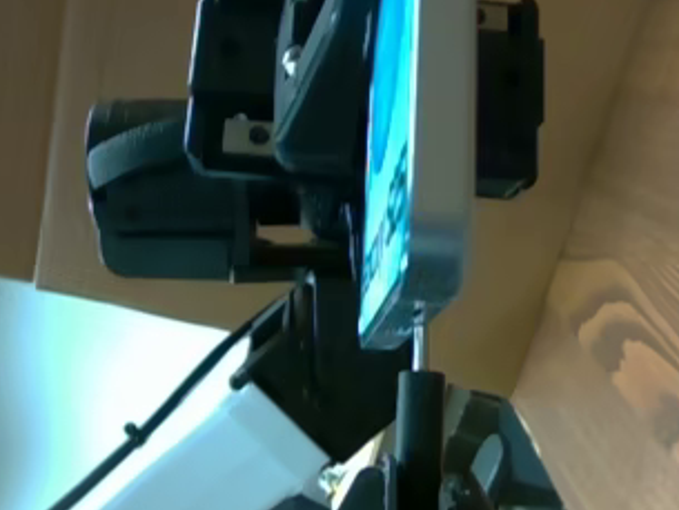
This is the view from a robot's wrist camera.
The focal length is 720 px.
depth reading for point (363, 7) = 14.4 centimeters.
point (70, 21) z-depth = 81.8 centimeters.
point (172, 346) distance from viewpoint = 260.7 centimeters.
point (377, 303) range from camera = 10.1 centimeters.
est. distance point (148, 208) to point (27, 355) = 260.1 centimeters.
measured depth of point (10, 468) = 278.9 centimeters.
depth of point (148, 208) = 28.1 centimeters.
